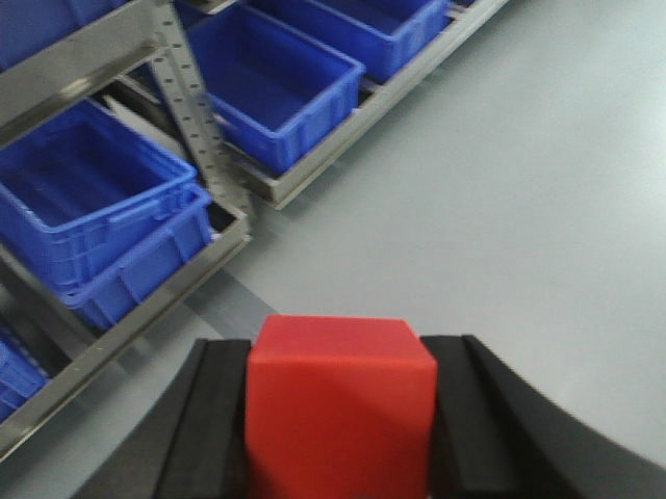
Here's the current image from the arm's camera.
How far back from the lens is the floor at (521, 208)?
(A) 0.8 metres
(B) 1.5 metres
(B)

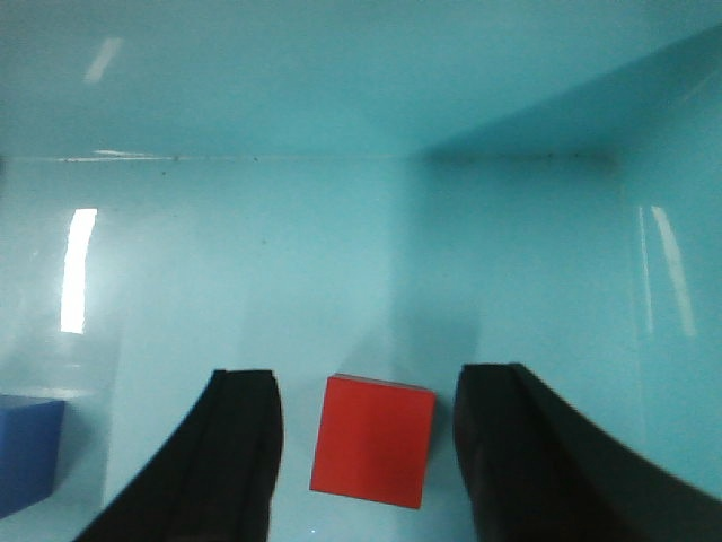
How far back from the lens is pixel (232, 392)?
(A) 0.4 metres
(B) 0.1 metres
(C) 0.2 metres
(B)

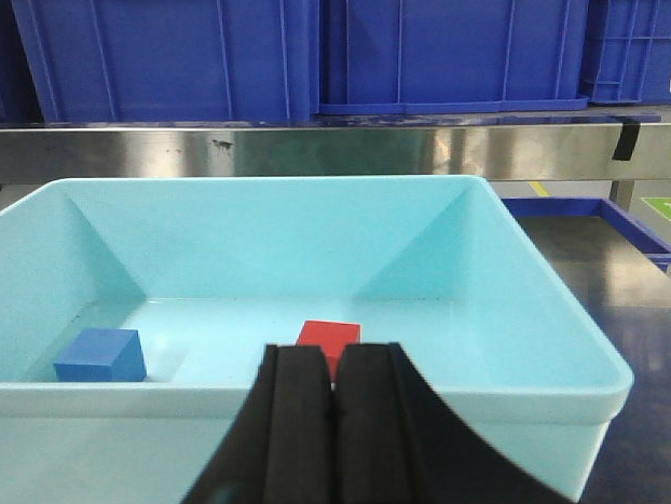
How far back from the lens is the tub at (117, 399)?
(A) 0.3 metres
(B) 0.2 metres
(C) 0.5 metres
(B)

